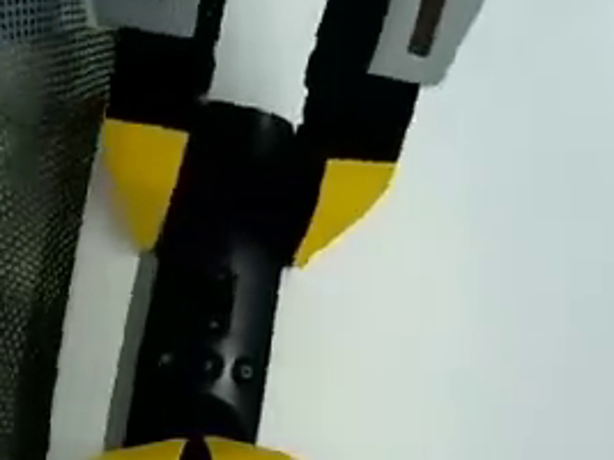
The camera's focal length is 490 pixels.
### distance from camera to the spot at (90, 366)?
The camera is 12.8 centimeters from the spot at (90, 366).

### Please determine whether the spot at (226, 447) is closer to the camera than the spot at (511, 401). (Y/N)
Y.

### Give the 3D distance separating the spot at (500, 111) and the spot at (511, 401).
It comes to 13.1 centimeters.

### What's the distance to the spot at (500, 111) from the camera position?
Maybe 21.9 centimeters.

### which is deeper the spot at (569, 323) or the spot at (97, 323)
the spot at (569, 323)

